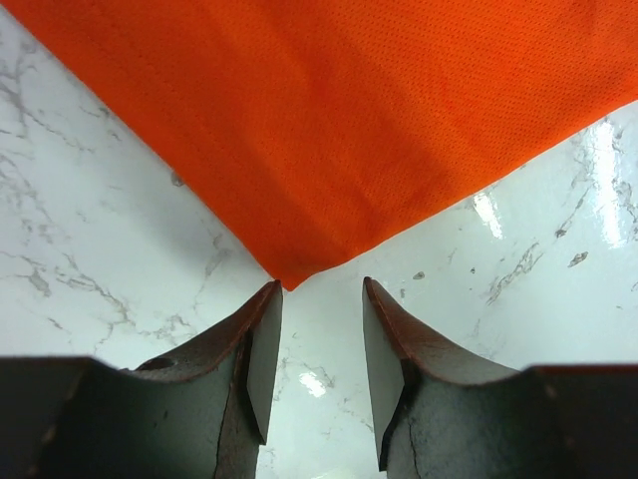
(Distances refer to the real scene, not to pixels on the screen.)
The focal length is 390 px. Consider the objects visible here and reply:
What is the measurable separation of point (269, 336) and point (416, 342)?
1.89 inches

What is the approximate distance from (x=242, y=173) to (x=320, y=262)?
0.050 meters

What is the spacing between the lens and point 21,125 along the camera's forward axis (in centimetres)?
11.6

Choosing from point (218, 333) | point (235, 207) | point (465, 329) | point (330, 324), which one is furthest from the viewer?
point (465, 329)

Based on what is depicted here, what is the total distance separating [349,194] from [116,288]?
0.328ft

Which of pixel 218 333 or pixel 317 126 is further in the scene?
pixel 317 126

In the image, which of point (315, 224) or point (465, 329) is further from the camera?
point (465, 329)

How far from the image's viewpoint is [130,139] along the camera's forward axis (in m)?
0.124

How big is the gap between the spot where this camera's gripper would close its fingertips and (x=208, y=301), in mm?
52

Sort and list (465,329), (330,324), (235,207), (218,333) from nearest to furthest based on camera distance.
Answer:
(218,333)
(235,207)
(330,324)
(465,329)

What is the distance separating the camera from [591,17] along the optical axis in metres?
0.124

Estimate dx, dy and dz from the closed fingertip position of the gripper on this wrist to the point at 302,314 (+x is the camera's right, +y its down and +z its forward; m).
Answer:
(-0.009, 0.016, 0.034)

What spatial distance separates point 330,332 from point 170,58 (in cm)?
13.6

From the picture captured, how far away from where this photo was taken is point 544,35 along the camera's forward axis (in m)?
0.127

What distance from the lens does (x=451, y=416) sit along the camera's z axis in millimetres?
50

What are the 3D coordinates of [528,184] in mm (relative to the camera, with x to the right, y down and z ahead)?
(86, -24, 164)

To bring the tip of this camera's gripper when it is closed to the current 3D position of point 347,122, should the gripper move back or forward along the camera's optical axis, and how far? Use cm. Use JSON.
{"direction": "back", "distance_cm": 1.9}

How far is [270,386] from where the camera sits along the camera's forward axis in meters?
0.117

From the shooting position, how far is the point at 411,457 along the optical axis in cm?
7.0

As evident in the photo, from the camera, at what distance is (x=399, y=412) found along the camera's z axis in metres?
0.077

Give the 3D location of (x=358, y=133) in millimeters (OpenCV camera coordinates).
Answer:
(11, -37, 133)

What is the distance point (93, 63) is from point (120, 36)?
11 millimetres

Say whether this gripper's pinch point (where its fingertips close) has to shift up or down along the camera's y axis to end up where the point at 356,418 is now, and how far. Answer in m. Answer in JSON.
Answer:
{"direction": "down", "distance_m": 0.092}

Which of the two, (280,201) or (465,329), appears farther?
(465,329)

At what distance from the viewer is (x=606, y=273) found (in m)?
0.208

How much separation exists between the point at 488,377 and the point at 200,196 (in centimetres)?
10.9

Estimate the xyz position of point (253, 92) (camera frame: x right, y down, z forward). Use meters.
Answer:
(-0.022, -0.046, 0.120)
